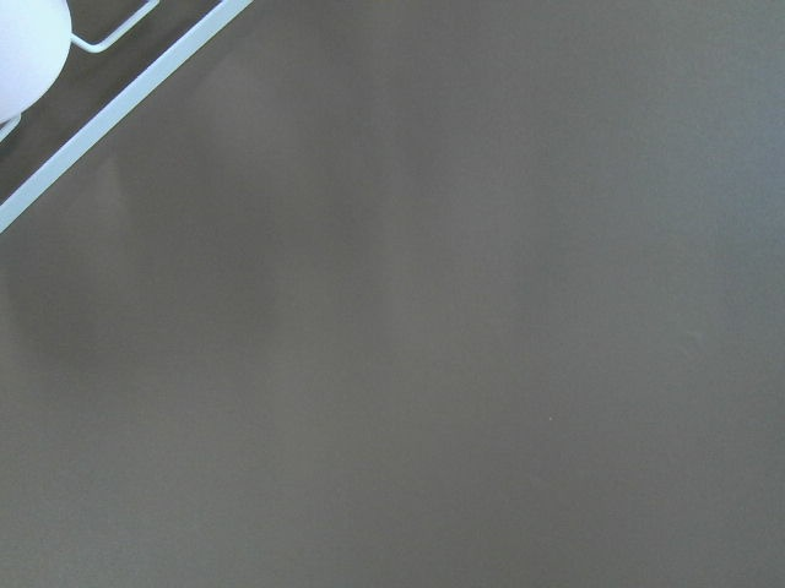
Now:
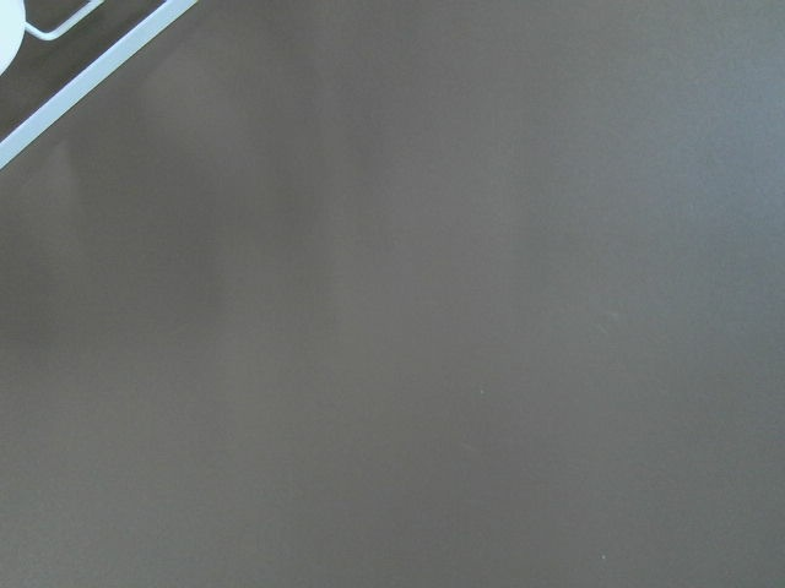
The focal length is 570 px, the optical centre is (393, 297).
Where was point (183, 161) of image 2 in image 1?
[235, 173]
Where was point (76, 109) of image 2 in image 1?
[125, 122]
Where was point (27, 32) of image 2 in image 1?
[74, 44]
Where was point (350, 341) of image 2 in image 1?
[411, 362]
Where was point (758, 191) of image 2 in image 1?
out of view
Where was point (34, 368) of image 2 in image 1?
[85, 391]
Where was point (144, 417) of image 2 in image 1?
[196, 442]
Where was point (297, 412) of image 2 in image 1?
[356, 437]
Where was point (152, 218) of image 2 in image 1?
[204, 234]
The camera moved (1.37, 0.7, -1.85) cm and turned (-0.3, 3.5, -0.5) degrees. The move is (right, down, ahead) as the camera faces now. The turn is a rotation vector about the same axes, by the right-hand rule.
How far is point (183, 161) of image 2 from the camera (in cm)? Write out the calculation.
In image 1: (235, 173)
Lens distortion: small
Without the rotation = (235, 173) rotated by (0.3, -3.5, 0.5) degrees = (198, 166)
Parallax in x = 198 - 183 = 15 px
Pixels from centre = 198 - 393 = -195 px
Depth = (focal length * move right - pixels from centre * move ahead) / parallax = (570 * 1.37 - (-195) * (-1.85)) / 15 = (780.9 - 360.75) / 15 = 420.15 / 15 = 28.0 cm
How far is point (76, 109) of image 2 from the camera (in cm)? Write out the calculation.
In image 1: (125, 122)
Lens distortion: small
Without the rotation = (125, 122) rotated by (0.3, -3.5, 0.5) degrees = (82, 111)
Parallax in x = 82 - 76 = 6 px, too small to triangulate
Depth by eye ≈ 27.9 cm
